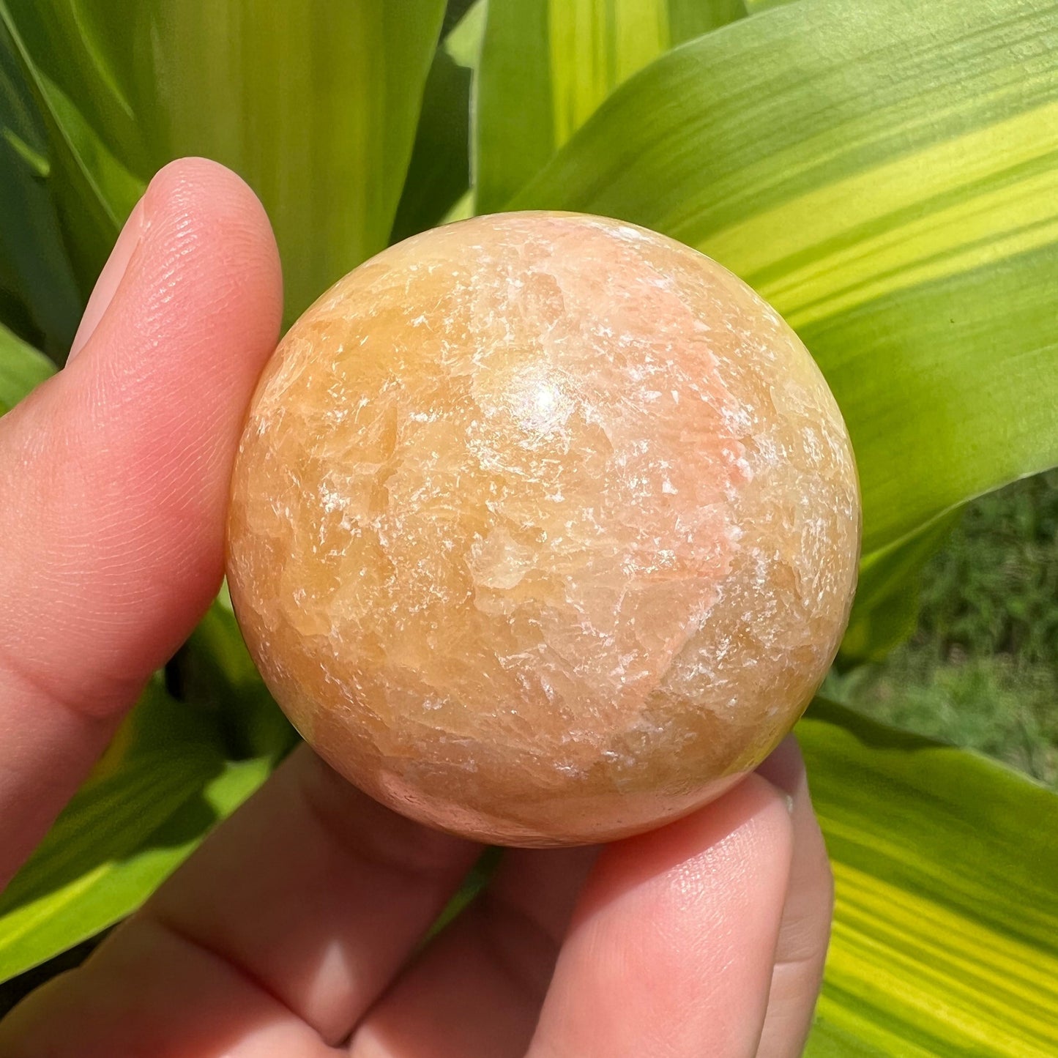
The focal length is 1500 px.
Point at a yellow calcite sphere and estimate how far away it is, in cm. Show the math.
Pixel: (541, 526)
Edges: (354, 272), (727, 784)
Size in the image = √((727 - 354)² + (784 - 272)²) = 633 px
Real size ≈ 5.2 cm
Depth = focal length × real size / size in the image = 1500 × 5.2 / 633 = 12.3 cm
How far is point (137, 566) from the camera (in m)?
0.135
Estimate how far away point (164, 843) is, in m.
0.166
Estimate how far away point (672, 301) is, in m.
0.128
